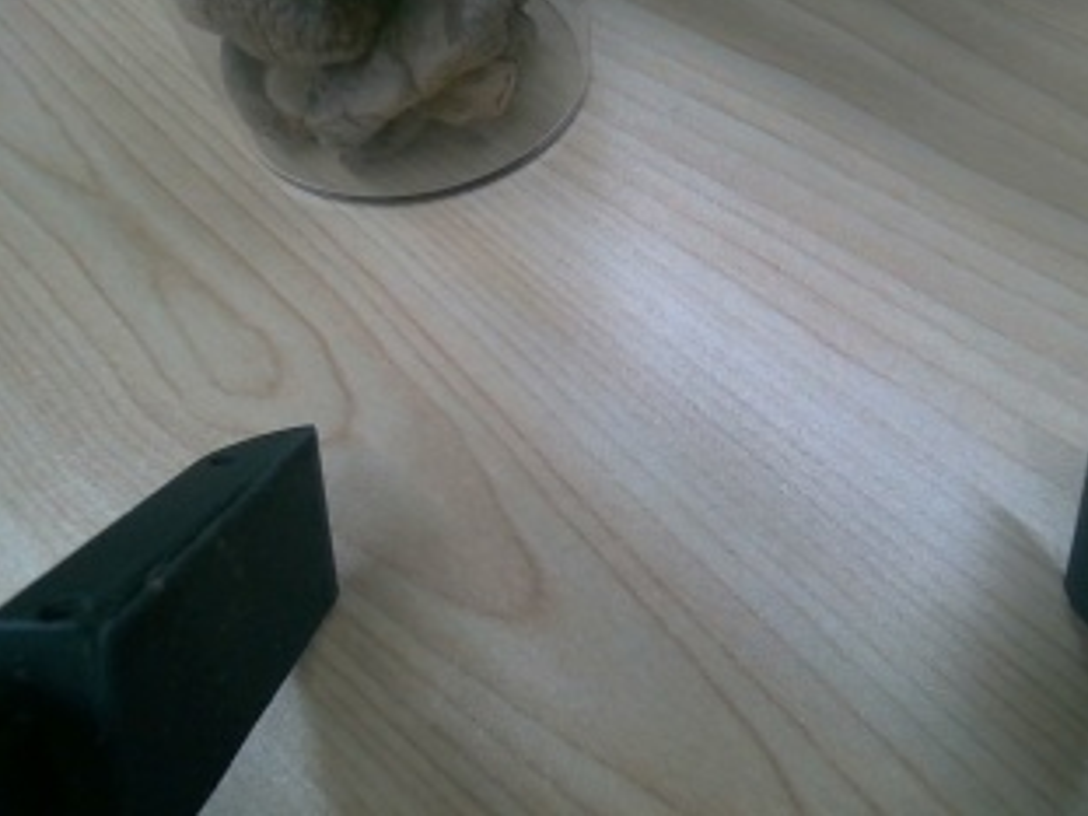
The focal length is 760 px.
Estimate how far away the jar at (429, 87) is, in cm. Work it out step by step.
Physical span ≈ 5.2 cm
Edge pixels: (218, 87), (582, 87)
Span in the image = 582 − 218 = 364 px
Depth = focal length × physical span / span in the image = 760 × 5.2 / 364 = 10.9 cm
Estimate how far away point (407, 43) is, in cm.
9.7
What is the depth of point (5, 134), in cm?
12.4
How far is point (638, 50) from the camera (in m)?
0.13
